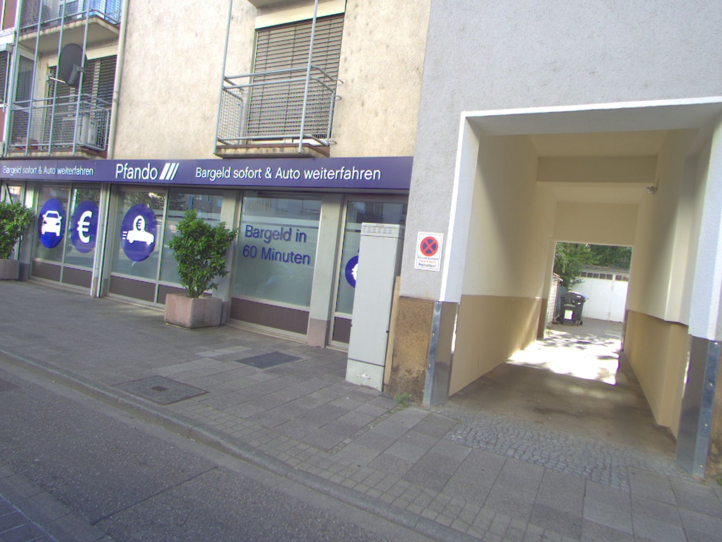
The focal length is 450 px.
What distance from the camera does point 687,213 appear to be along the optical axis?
16.9ft

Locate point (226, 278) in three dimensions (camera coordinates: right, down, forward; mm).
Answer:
(-2483, 146, 8285)

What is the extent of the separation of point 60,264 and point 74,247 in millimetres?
648

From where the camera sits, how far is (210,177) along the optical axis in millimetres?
7962

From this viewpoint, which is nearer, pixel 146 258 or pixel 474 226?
pixel 474 226

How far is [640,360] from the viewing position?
842 centimetres

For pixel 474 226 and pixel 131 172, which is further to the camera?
pixel 131 172

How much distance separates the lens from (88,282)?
10457mm

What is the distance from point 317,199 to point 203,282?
98.8 inches

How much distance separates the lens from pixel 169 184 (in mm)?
8403

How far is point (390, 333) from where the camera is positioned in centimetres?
513

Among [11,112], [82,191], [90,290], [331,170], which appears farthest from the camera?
[82,191]

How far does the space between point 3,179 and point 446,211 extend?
39.0ft

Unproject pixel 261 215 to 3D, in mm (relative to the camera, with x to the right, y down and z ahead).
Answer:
(-1959, -1045, 8849)

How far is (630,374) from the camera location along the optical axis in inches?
342

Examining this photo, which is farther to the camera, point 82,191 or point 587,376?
point 82,191

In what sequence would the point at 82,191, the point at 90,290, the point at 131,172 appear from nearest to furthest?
the point at 131,172 < the point at 90,290 < the point at 82,191

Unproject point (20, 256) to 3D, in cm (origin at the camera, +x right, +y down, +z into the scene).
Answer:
(-879, -35, 1171)

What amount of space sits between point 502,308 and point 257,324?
4.32m

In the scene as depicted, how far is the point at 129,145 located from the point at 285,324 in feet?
18.2

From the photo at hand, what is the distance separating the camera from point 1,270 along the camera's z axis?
11.0 m

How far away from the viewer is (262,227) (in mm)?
8917

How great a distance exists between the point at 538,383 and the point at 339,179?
13.9 ft
